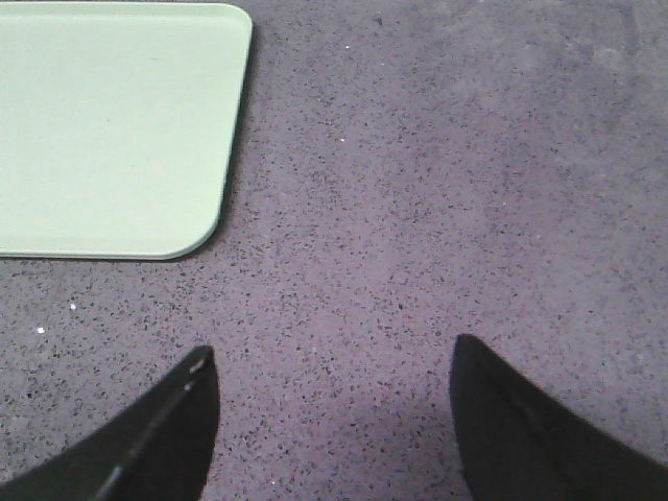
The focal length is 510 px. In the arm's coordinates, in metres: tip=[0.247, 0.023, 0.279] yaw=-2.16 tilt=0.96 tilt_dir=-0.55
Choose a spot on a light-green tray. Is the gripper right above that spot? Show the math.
Light-green tray: pixel (119, 93)
Spot straight below the gripper: (365, 497)
Offset right in the picture ≈ -0.182 m
Offset up in the picture ≈ 0.294 m
Picture right, in the arm's axes = (cos(yaw), sin(yaw)) = (cos(-2.16), sin(-2.16)) = (-0.556, -0.831)
Picture up, in the arm's axes = (-sin(yaw), cos(yaw)) = (0.831, -0.556)
Move = offset right × picture right + offset up × picture up = -0.182 × (-0.556, -0.831) + 0.294 × (0.831, -0.556) = (0.346, -0.012) m
New position = tip + move = (0.247, 0.023) + (0.346, -0.012) = (0.593, 0.011) m
Distance to move = √(0.346² + (-0.012)²) = 0.346 m
Lined up (within 0.02 m)? 0.346 ≥ 0.02, so no
